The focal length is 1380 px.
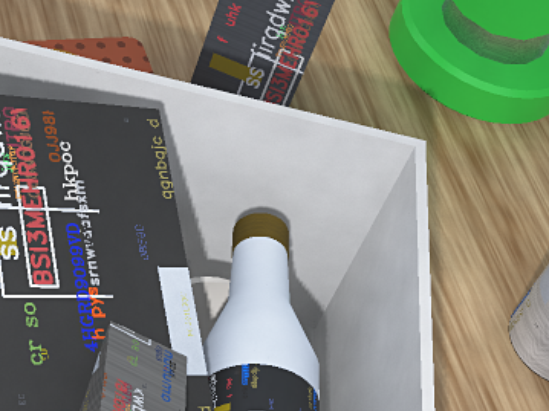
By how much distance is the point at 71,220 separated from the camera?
24.03 inches

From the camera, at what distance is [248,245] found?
712 millimetres

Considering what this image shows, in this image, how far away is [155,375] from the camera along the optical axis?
0.594 m

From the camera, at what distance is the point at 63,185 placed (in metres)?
0.615

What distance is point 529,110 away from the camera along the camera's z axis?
0.999m

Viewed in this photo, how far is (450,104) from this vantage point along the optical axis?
996 millimetres

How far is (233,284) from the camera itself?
2.290ft

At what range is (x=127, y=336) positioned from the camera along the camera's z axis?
0.602m

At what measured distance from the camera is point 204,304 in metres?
0.723
